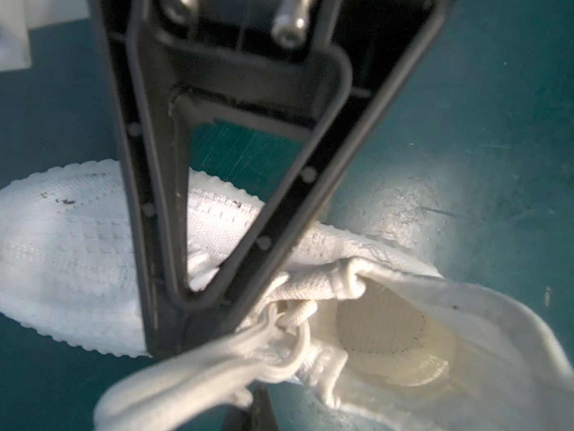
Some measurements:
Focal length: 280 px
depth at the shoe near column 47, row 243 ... 10.2 centimetres
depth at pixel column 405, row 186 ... 18.7 centimetres
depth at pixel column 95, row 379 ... 13.5 centimetres
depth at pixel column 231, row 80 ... 6.0 centimetres
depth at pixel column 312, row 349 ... 9.9 centimetres
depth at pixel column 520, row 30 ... 21.5 centimetres
